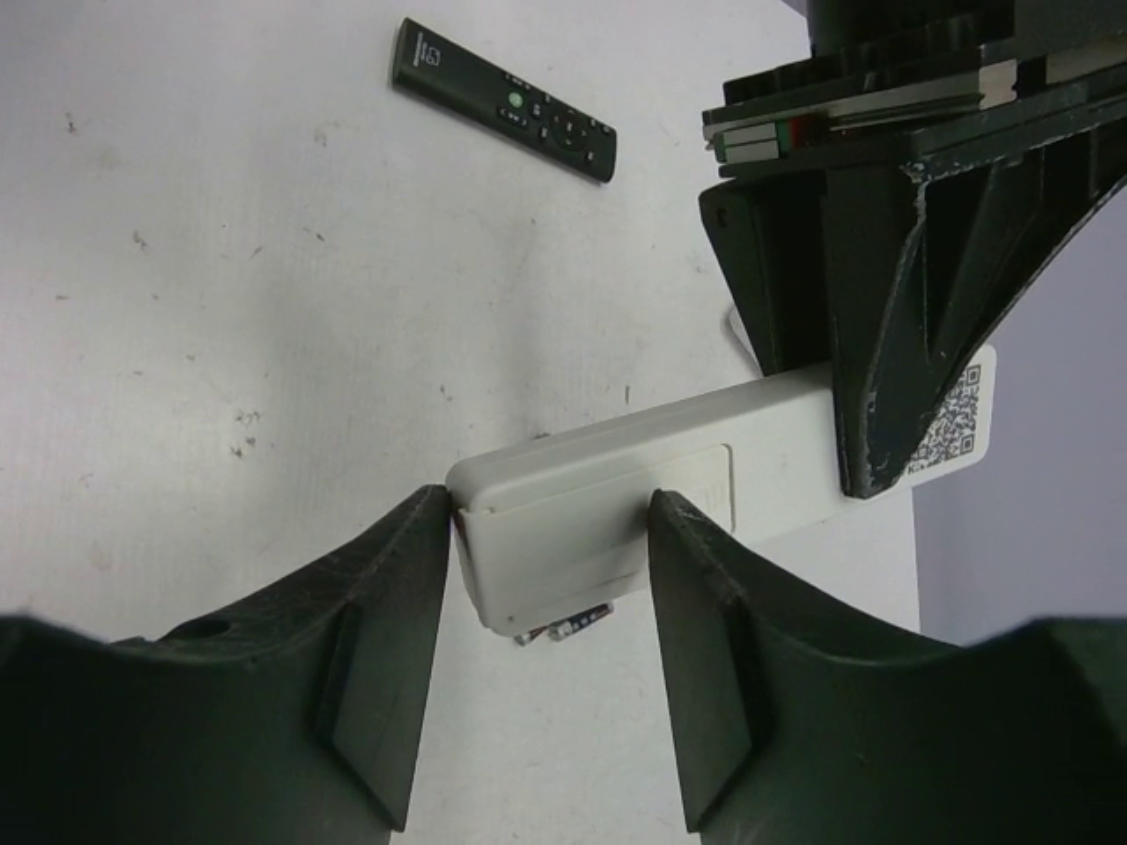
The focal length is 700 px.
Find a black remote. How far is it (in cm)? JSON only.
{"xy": [435, 69], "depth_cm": 38.1}
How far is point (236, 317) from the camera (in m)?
0.317
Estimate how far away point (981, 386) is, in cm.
18.2
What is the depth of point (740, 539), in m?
0.160
